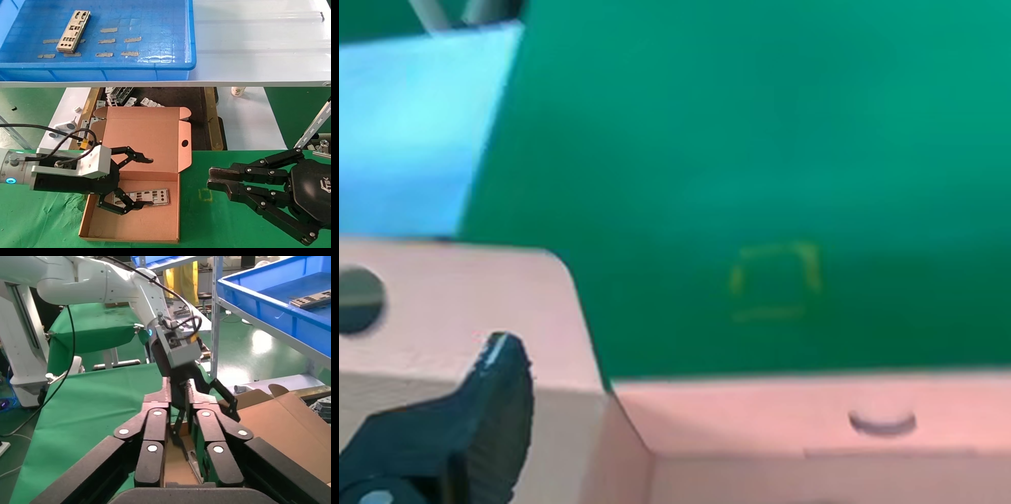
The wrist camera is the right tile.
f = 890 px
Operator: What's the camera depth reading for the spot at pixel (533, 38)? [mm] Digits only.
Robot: 510
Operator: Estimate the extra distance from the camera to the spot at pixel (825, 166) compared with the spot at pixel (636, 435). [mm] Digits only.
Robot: 94
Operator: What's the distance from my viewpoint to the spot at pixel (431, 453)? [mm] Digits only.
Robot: 123
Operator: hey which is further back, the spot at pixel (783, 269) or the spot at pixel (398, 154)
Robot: spot at pixel (398, 154)
